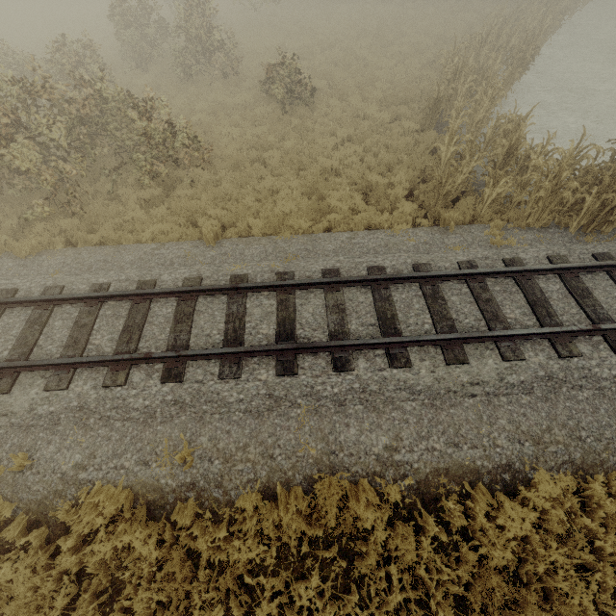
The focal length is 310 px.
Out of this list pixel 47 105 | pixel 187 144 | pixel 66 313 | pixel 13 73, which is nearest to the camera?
pixel 66 313

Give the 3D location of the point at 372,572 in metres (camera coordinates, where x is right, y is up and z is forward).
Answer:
(0.93, -3.78, 4.40)

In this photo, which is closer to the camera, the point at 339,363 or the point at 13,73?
the point at 339,363

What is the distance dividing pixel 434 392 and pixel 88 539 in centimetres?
583

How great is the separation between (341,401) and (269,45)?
2071 cm

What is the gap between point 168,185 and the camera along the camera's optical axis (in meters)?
9.67

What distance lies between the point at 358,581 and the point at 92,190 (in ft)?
38.4

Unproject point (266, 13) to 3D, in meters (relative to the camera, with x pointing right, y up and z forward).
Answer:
(-2.78, 19.51, 20.44)

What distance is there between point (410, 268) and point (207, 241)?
198 inches

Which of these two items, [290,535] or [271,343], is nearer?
[290,535]

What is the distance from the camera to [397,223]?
8.50m

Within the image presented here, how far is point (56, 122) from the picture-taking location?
8.03 metres

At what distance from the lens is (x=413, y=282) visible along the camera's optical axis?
263 inches

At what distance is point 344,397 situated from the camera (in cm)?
539

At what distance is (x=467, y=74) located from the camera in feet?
41.7

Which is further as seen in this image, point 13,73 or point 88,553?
point 13,73

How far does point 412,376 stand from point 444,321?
139 centimetres

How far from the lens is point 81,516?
14.8 feet

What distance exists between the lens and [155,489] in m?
4.84

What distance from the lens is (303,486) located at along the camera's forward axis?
4871 millimetres

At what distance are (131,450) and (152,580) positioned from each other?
185 centimetres

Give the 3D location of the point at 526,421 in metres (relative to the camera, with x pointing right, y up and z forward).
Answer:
(3.64, -1.89, 5.15)

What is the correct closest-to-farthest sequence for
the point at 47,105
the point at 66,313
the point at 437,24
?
the point at 66,313, the point at 47,105, the point at 437,24
